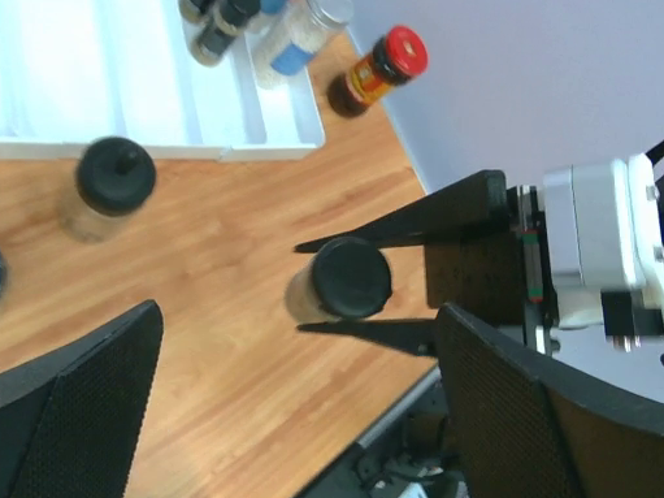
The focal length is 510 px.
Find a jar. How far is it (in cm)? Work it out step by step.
Pixel: (316, 14)
Opposite edges: (282, 17), (317, 52)
Apparent size = √((317 - 282)² + (52 - 17)²) = 49 px
Real size ≈ 5.4 cm
Depth = focal length · real size / apparent size = 510 · 5.4 / 49 = 56.2 cm
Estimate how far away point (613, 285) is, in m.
0.156
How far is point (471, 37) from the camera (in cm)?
70.7
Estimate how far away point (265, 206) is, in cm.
61.1
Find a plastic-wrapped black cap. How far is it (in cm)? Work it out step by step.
Pixel: (114, 170)
Opposite edges: (80, 159), (150, 193)
Apparent size = √((150 - 80)² + (193 - 159)²) = 78 px
Real size ≈ 5.9 cm
Depth = focal length · real size / apparent size = 510 · 5.9 / 78 = 38.6 cm
